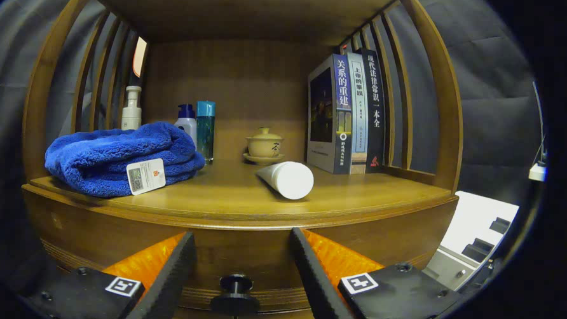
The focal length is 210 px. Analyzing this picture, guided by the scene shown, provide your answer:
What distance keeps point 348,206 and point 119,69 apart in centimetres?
49.6

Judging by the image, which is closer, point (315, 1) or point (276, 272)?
point (276, 272)

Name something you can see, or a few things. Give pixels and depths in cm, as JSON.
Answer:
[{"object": "blue towel", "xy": [119, 158], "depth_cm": 14.8}, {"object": "counter", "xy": [225, 193], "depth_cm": 21.8}, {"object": "white tube", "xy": [286, 177], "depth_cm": 19.6}]

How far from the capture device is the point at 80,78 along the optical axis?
18.4 cm

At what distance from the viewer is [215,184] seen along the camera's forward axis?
0.829 feet

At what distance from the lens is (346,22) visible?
375mm

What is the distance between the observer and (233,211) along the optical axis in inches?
6.57

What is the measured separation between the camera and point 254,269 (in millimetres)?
154

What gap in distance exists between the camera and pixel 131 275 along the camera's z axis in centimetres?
6.8

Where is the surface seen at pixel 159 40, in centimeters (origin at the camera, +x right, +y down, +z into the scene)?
(-32.8, -38.4, 41.1)

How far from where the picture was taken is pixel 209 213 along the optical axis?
157 millimetres

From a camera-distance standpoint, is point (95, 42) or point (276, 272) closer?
point (276, 272)

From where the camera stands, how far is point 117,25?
0.756 feet

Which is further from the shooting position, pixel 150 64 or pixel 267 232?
pixel 150 64

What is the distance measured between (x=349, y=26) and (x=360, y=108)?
0.264 m

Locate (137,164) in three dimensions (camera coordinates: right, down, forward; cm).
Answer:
(-14.3, 0.7, 16.9)

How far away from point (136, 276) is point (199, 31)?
57.7 centimetres

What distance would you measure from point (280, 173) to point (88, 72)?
364 mm
